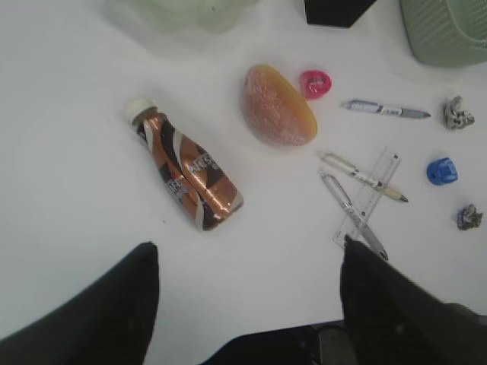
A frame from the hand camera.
Operator: gripper has to go left to reach the bottle at x=187, y=172? Reply YES or NO.
Robot: YES
Operator: Depth to the bottle at x=187, y=172, please. Measure in inches.
Robot: 15.0 inches
